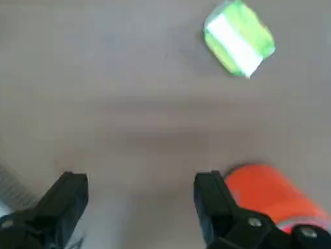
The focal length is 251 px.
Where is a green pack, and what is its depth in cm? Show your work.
Position in the image: (239, 37)
Edges: (211, 12), (261, 62)
Apparent size = sqrt((261 - 211)**2 + (62 - 12)**2) = 71 px
Physical size ~ 14.6 cm
Distance from the camera = focal length * physical size / apparent size = 251 * 14.6 / 71 = 51.6 cm
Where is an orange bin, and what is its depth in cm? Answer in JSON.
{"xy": [276, 194], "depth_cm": 46.1}
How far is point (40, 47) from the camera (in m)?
0.539
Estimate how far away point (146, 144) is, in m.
0.584
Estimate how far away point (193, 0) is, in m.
0.539
